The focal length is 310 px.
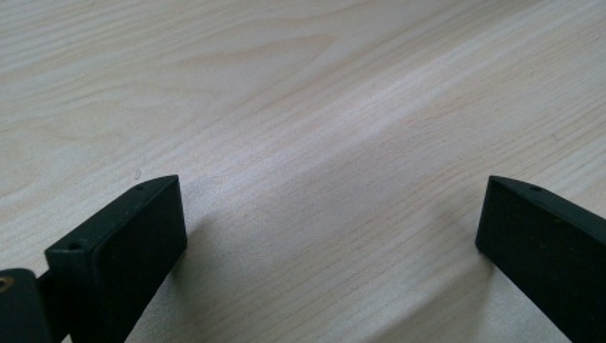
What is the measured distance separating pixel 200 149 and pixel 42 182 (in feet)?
0.214

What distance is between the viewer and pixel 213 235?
116 mm

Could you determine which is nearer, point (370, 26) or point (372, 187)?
point (372, 187)

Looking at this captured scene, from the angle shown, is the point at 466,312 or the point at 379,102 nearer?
the point at 466,312

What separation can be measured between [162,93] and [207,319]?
4.11 inches

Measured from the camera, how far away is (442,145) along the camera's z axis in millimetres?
135

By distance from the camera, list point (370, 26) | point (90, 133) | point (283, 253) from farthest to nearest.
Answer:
point (370, 26) → point (90, 133) → point (283, 253)

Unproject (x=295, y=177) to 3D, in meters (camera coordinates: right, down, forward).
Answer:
(-0.003, 0.002, 0.127)

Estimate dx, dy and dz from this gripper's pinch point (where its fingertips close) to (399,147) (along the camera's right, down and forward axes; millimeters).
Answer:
(32, -18, 21)

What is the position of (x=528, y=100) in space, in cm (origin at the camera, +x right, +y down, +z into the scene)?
(10.8, -3.4, 14.7)

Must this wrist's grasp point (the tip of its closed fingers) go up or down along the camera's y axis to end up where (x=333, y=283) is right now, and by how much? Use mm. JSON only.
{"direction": "down", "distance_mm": 32}

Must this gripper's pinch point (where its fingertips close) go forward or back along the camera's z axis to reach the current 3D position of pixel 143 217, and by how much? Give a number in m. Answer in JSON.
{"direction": "back", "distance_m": 0.043}

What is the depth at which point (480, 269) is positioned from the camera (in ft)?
0.362

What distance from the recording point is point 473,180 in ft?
0.416

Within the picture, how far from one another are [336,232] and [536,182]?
8.6 cm

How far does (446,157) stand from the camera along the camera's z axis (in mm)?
132

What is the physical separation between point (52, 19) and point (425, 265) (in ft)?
0.753

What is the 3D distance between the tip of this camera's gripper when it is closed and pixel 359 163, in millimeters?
25

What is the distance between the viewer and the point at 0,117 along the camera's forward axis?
0.142 metres

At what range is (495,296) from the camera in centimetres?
10.6

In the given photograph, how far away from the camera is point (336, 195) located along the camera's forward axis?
4.87 inches

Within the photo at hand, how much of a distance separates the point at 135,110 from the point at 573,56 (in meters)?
0.223

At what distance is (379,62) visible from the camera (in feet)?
0.521

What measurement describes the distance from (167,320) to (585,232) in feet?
0.383

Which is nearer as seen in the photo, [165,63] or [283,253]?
[283,253]

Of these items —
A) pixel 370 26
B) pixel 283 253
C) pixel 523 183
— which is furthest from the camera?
pixel 370 26

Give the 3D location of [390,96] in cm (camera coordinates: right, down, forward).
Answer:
(4.2, -3.6, 14.8)
